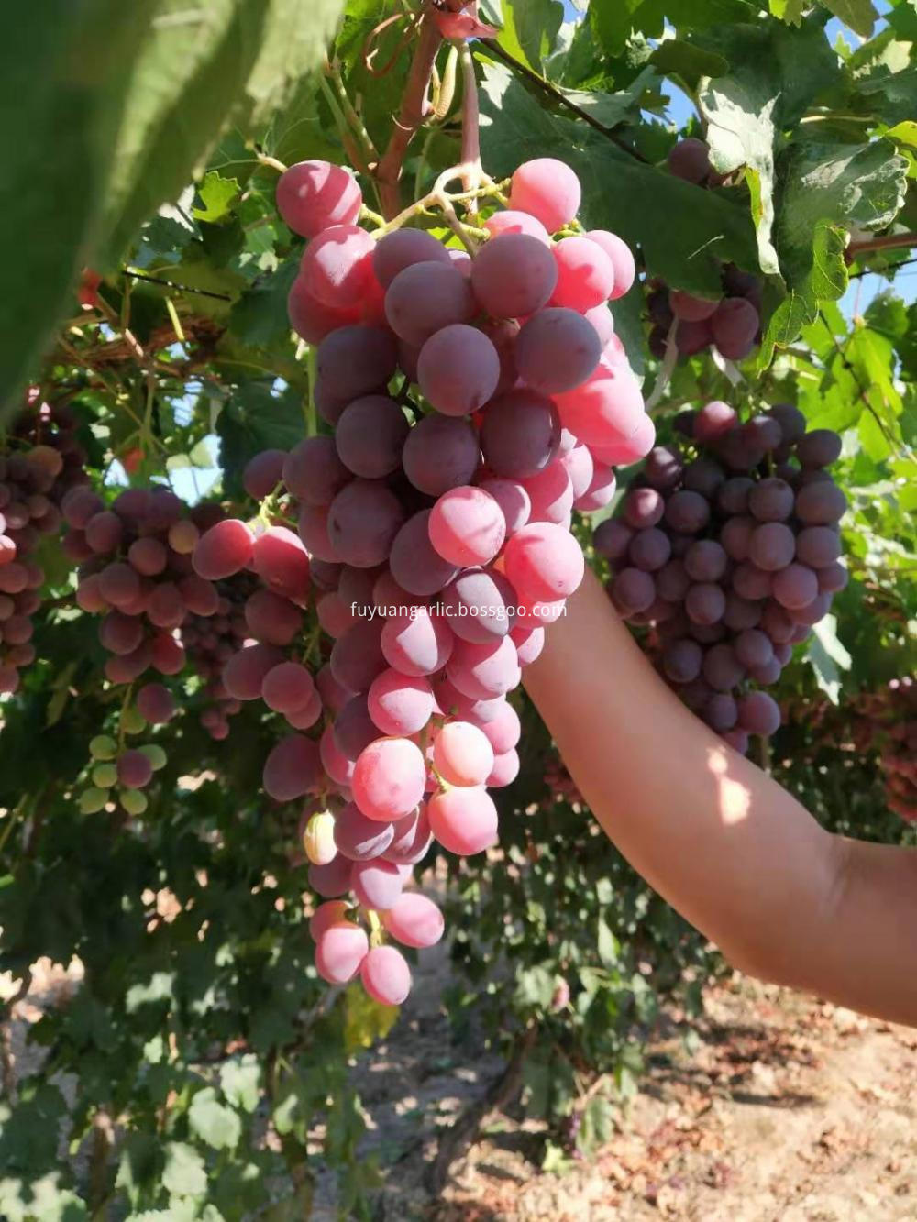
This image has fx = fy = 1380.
(1) The grape bunch at (427, 532) — how wide is it in reality?
A. 279 millimeters B. 176 millimeters C. 111 millimeters
Solution: C
(2) The grape bunch at (427, 532), length end to end?
A. 149 millimeters B. 254 millimeters C. 87 millimeters
Solution: B
(3) Now determine: the grape leaf at (618, 188) or the pink grape at (427, 301), which is farther from the camera?
A. the grape leaf B. the pink grape
Solution: A
(4) What is the depth value of the grape bunch at (427, 532)?
A. 285 millimeters B. 411 millimeters
Solution: B
(5) What does the pink grape at (427, 301) measure across?
A. 51 millimeters B. 25 millimeters
Solution: B
